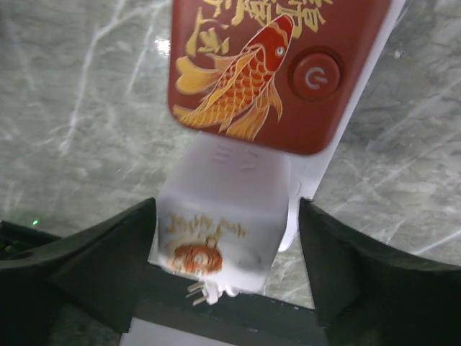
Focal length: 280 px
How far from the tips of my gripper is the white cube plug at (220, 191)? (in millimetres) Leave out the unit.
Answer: 31
